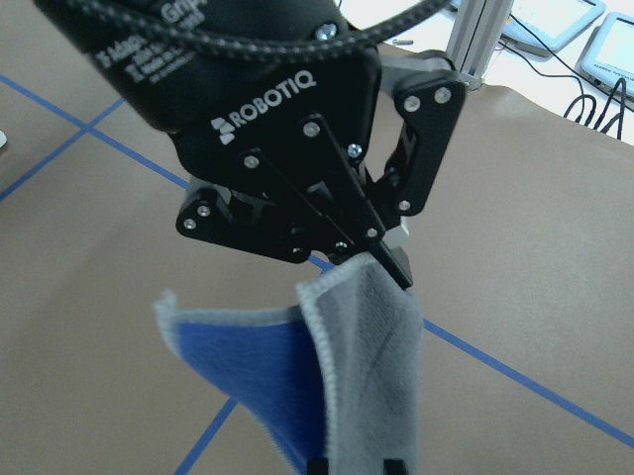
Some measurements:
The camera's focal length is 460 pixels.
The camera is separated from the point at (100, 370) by 47.1 cm.
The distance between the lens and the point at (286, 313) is 15.6 cm.
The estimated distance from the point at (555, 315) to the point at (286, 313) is 45.5 cm.
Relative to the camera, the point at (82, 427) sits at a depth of 44.3 cm.
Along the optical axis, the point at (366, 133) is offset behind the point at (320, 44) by 3.5 cm.
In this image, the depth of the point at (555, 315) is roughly 51.3 cm.
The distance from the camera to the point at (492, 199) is 59.4 cm.
